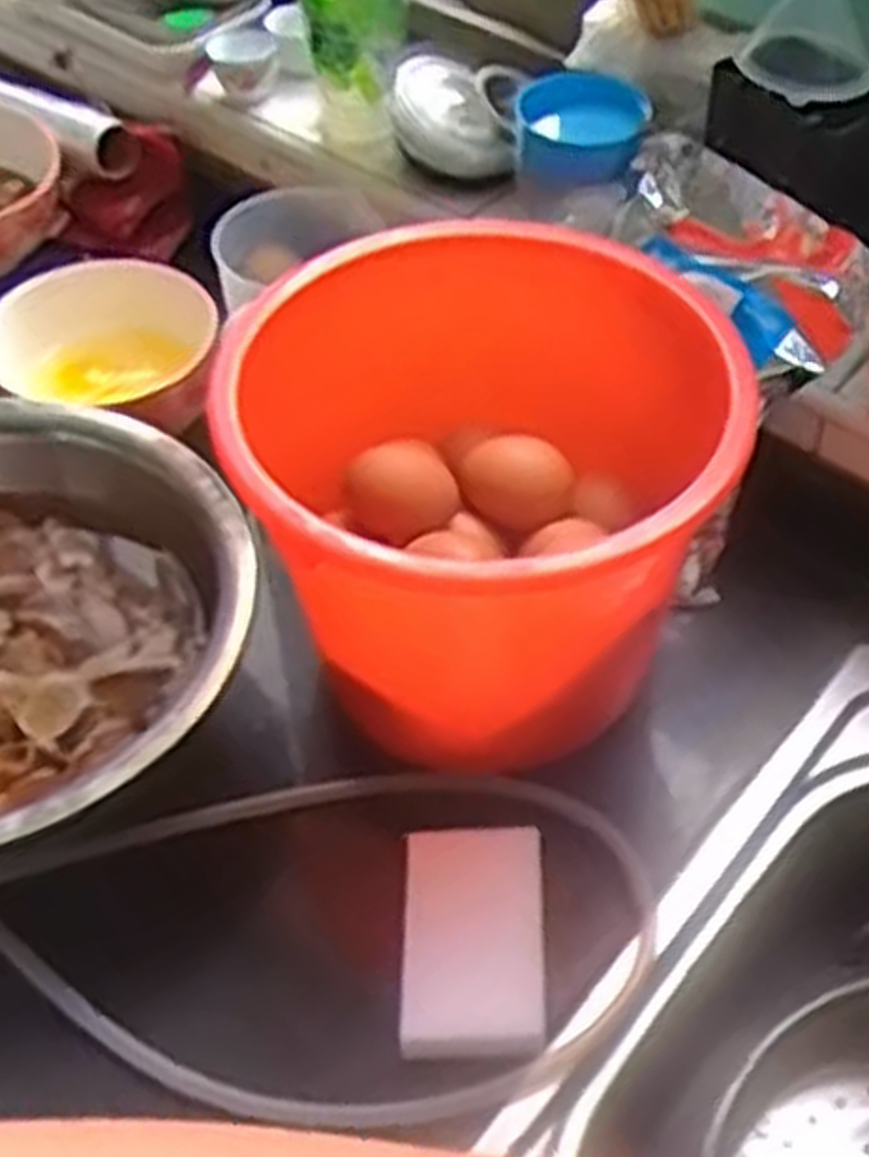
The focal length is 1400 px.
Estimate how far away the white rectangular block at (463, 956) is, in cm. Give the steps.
Opposite edges: (473, 829), (471, 1060)
True size ~ 10.1 cm
Size in the image = sqrt((473 - 471)**2 + (1060 - 829)**2) = 231 px
Distance = focal length * true size / size in the image = 1400 * 10.1 / 231 = 61.2 cm
